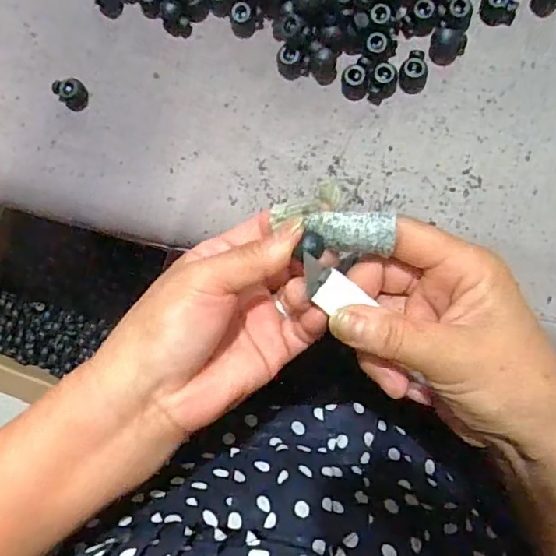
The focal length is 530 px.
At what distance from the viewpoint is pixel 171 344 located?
23.3 cm

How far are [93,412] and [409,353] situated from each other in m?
0.14

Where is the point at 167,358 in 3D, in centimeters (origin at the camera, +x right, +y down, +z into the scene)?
(-4.8, 3.5, 23.3)

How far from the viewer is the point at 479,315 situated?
0.23m

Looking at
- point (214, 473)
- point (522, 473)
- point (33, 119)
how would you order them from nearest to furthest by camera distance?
point (522, 473) < point (214, 473) < point (33, 119)

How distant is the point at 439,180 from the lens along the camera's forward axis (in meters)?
0.31

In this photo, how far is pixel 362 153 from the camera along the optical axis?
12.37 inches

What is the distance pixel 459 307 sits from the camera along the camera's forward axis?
244 mm

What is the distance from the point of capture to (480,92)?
30.9cm

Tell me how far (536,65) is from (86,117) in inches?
10.66

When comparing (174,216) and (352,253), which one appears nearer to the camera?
(352,253)

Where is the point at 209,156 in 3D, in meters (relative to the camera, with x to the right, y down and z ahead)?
(-0.041, -0.074, 0.323)

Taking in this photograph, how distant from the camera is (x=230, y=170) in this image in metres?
0.32

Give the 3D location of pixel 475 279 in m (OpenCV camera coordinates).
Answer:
(0.089, 0.001, 0.239)

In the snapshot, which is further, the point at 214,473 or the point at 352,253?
the point at 214,473

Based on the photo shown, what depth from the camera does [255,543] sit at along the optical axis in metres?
0.23

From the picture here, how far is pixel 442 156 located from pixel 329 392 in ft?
0.60

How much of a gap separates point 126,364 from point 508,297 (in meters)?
0.17

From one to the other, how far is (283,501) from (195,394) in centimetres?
8.3

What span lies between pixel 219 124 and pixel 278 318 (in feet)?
0.42

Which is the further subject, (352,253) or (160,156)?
(160,156)

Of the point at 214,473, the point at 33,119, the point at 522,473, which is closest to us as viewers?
the point at 522,473

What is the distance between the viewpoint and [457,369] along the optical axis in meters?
0.23
